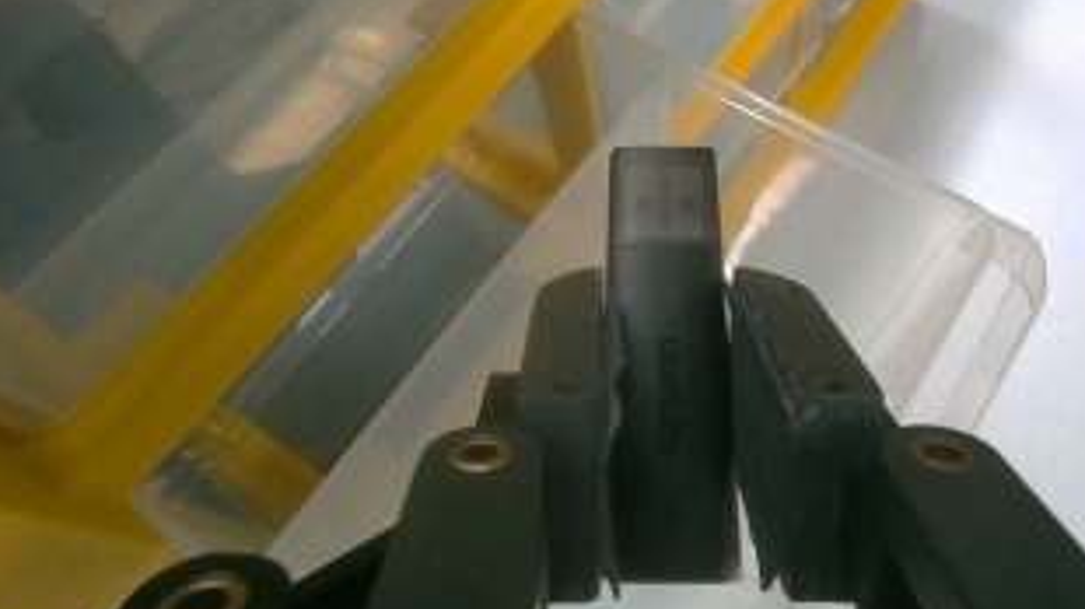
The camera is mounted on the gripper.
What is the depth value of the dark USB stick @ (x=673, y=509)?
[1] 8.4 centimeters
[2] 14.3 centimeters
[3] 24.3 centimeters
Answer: 1
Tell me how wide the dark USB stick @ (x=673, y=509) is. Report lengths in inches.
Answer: 0.5 inches
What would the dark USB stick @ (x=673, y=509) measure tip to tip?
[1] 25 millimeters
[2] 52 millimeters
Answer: 2
